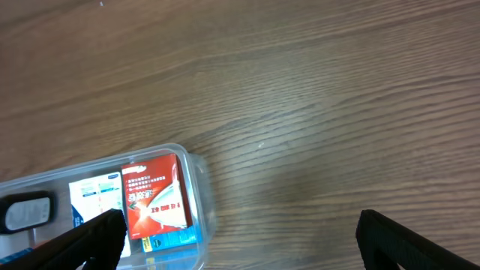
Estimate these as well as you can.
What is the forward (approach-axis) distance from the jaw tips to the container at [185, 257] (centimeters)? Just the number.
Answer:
13.4
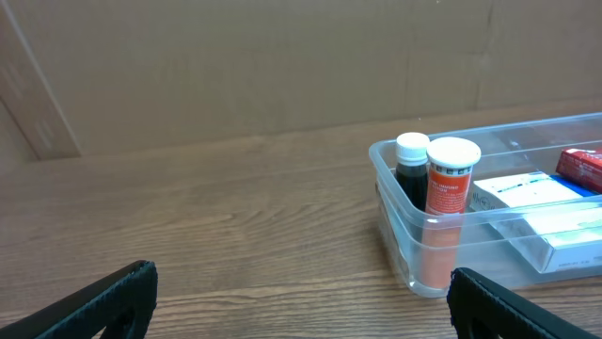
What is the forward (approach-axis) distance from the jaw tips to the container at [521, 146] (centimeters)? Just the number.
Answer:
24.3
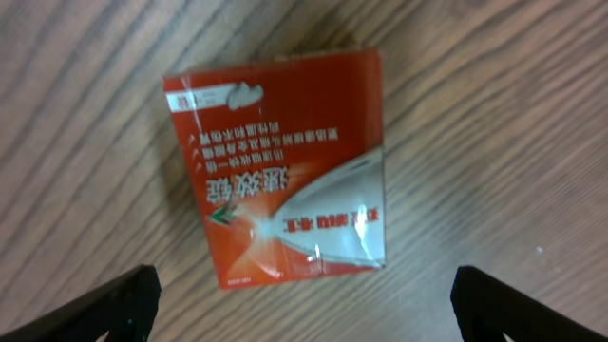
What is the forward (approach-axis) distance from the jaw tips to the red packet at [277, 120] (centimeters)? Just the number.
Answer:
3.0
